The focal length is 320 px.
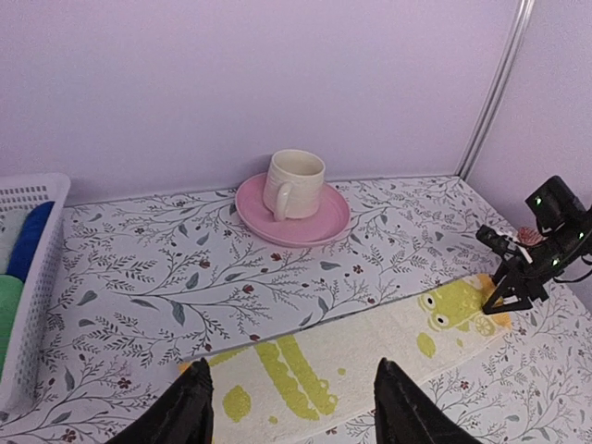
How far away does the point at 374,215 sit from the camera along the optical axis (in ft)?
1.943

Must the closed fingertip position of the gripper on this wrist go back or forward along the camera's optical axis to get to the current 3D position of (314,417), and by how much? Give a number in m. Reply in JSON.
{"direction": "forward", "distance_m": 0.195}

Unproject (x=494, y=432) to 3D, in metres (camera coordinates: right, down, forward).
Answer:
(0.254, 0.272, 0.277)

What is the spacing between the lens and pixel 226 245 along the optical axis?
18.46 inches

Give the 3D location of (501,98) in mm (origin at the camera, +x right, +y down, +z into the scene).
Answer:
(565, -321, 684)

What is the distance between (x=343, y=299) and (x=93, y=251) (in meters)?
0.375

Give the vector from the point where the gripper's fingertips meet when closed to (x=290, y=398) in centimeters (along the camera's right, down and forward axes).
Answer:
(-0.3, 14.4, 20.9)

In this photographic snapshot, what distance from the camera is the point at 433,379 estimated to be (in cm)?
33.9

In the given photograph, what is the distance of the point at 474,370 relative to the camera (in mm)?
351

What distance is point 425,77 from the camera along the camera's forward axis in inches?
23.37

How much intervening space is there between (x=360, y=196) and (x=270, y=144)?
0.689 ft

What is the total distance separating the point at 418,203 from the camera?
658mm

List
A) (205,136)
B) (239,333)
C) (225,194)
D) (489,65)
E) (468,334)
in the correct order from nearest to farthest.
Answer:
(239,333) → (468,334) → (205,136) → (225,194) → (489,65)

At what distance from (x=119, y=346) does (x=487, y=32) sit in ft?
3.037

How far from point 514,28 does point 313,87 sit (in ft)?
1.931

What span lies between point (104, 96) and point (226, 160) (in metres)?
0.246

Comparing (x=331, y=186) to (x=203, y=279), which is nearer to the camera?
(x=203, y=279)

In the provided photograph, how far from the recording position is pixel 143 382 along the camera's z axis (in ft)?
0.934

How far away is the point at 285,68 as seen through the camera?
1.602ft

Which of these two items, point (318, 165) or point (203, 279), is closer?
point (203, 279)

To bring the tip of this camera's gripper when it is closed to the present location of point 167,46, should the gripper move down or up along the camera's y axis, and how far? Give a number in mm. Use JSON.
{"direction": "up", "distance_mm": 305}

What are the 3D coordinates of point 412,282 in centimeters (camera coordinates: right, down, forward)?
(18.9, 10.4, 46.9)

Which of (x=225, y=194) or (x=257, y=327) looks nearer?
(x=257, y=327)

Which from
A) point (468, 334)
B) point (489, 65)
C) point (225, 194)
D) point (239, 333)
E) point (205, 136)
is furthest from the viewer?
point (489, 65)

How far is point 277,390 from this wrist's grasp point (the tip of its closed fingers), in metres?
0.256

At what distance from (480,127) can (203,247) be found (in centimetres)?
77.4

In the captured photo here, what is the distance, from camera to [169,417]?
0.197 feet
